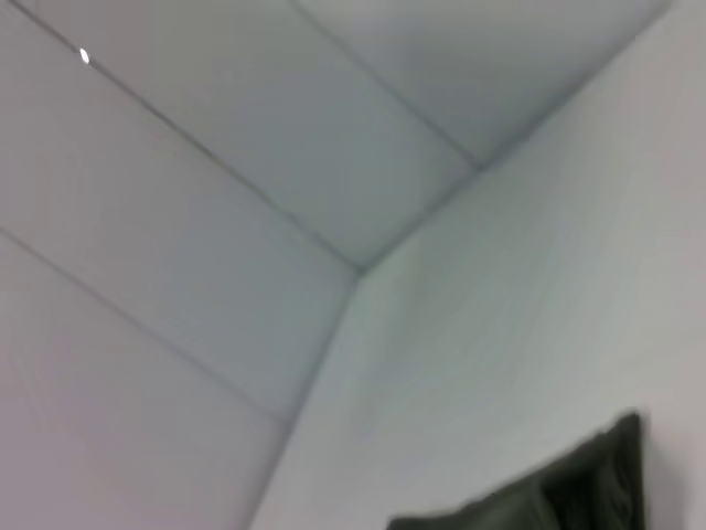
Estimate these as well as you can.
> How far apart are the surface at (x=249, y=472) and the shirt at (x=551, y=496) in real space, point to point?
1) 44.9 cm
2) 74.6 cm
2
> Work out how far the surface at (x=480, y=129) is from the surface at (x=189, y=392).
1) 31.6 cm
2) 61.6 cm
3) 120.0 cm
2
> For this image, determine the depth of the surface at (x=480, y=129).
1) 158.6 cm
2) 105.0 cm
2
> Of the shirt at (x=551, y=496) and the surface at (x=417, y=91), which one is farther from the camera?
1) the shirt at (x=551, y=496)
2) the surface at (x=417, y=91)
2
> Could you estimate how far the surface at (x=296, y=78) is from the camera?
1) 108.3 cm
2) 68.5 cm
1
> Hey, which is nearer the camera, the surface at (x=311, y=278) or the surface at (x=189, y=392)?
1) the surface at (x=311, y=278)
2) the surface at (x=189, y=392)
2
> Please estimate how far the surface at (x=417, y=91) lies from the surface at (x=296, y=78).
1) 45.3 cm
2) 30.1 cm
3) 20.0 cm
4) 68.2 cm
3
> Range to the surface at (x=64, y=464)?
1) 195.3 cm
2) 92.2 cm
3) 43.5 cm
2
